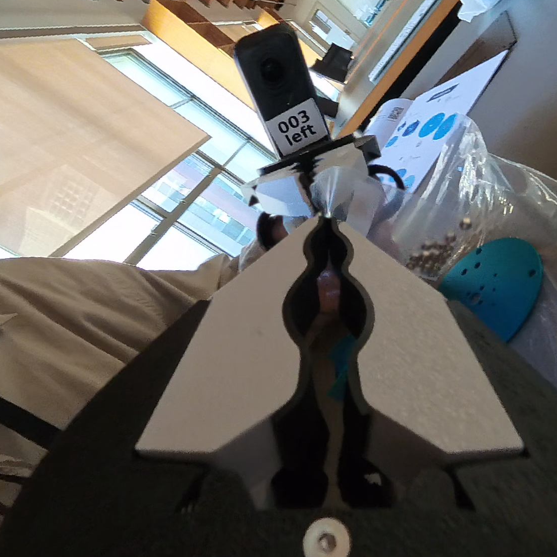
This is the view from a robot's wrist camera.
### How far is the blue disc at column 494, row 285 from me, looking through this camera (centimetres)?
20.1 centimetres.

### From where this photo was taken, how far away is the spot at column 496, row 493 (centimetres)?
5.6 centimetres.

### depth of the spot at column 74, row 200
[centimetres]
241.4 centimetres.

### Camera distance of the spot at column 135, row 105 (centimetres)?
349.5 centimetres.

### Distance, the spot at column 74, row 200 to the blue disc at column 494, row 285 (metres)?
2.561 metres.

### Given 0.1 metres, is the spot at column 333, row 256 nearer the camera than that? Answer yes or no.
No.

